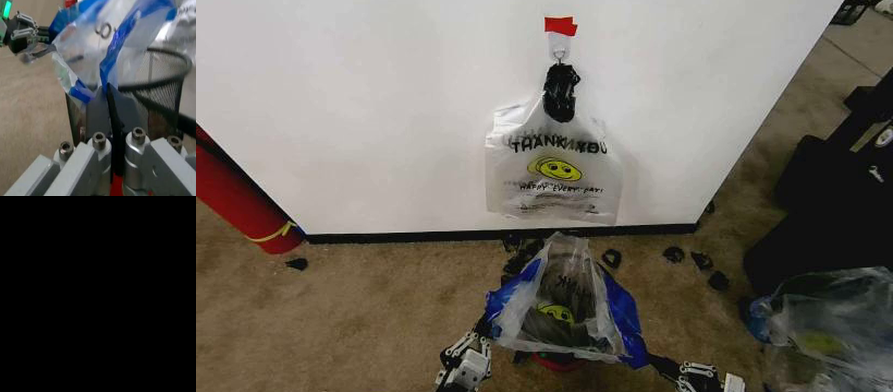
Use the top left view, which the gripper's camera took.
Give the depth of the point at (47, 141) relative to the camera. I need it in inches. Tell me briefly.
Relative to the camera, the point at (47, 141) sits at a depth of 24.4 in.
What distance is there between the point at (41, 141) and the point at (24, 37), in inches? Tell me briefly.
The Euclidean distance from the point at (41, 141) to the point at (24, 37) measures 13.7 in.
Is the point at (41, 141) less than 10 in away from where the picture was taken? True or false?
false
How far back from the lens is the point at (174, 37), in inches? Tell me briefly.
The estimated depth of the point at (174, 37) from the camera is 19.7 in.
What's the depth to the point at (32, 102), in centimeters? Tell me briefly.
Looking through the camera, the point at (32, 102) is about 91.0 cm away.
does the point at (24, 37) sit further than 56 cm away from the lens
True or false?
false
